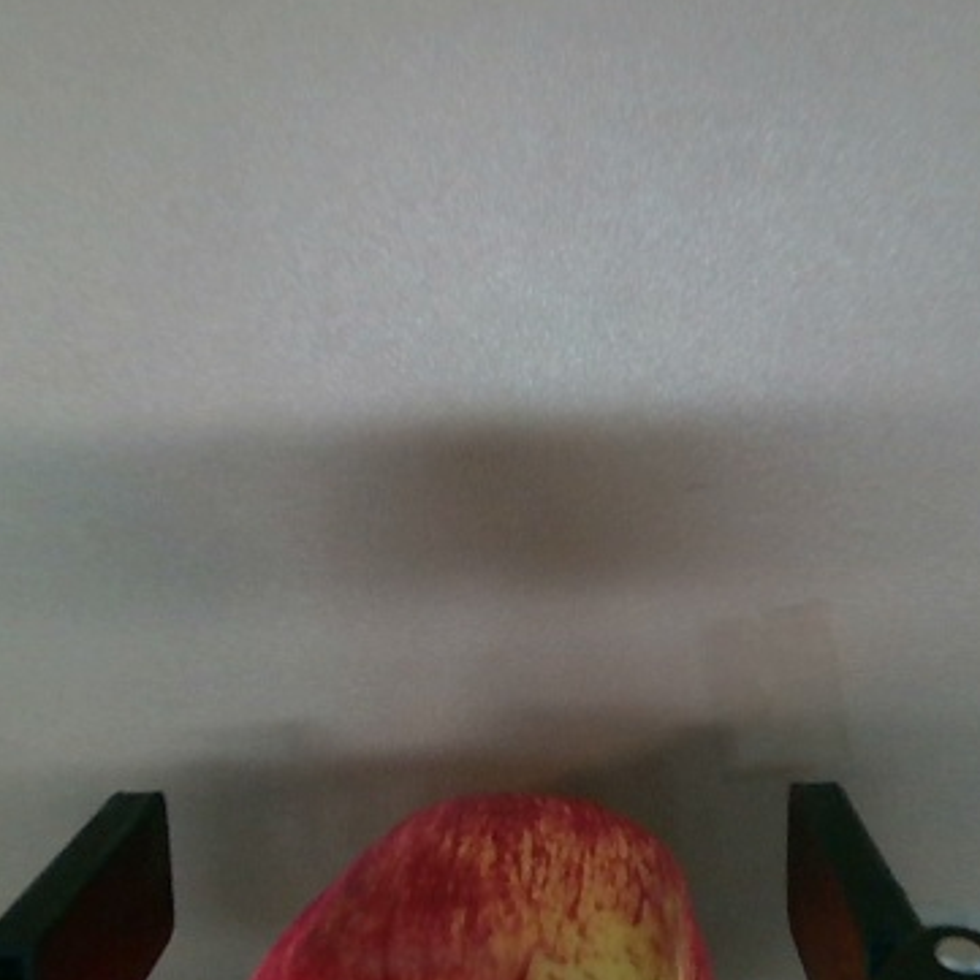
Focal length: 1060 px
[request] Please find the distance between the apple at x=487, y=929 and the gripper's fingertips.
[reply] 25 mm.
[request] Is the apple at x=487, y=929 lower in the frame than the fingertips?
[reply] Yes.
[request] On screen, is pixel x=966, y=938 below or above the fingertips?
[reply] Below.
